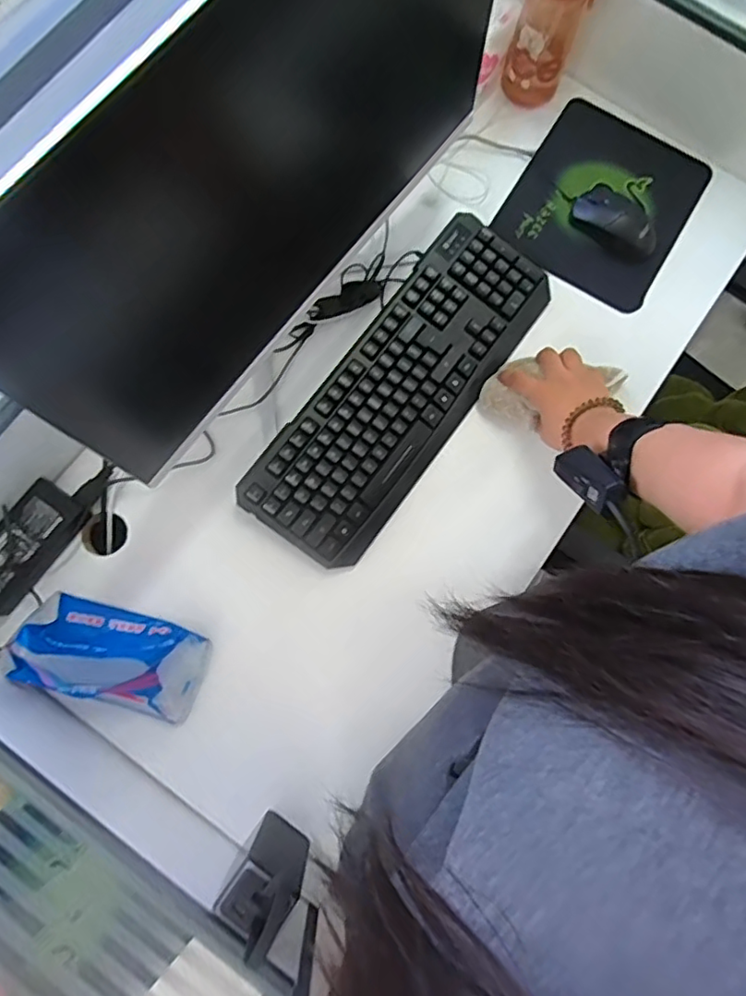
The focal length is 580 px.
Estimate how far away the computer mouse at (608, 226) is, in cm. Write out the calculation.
Edges: (573, 199), (654, 247)
Real span ≈ 11.8 cm
Span in the image = √((654 - 573)² + (247 - 199)²) = 94 px
Distance from the camera = focal length × real span / span in the image = 580 × 11.8 / 94 = 72.8 cm
